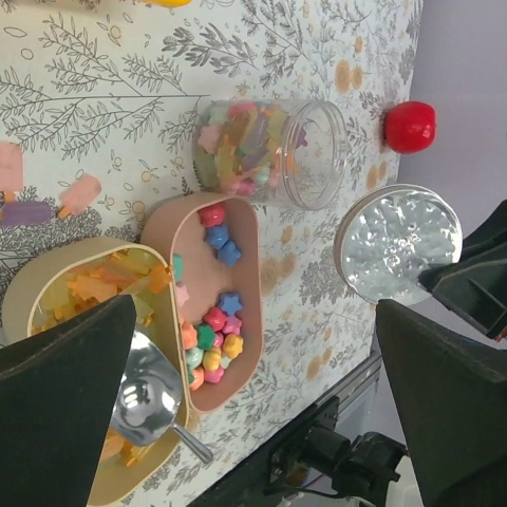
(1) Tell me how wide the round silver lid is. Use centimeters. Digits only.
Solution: 8.2
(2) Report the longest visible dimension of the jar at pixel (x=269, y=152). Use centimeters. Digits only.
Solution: 12.6
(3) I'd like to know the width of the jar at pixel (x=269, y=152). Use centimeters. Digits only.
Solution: 7.8
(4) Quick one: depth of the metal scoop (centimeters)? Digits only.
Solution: 29.1
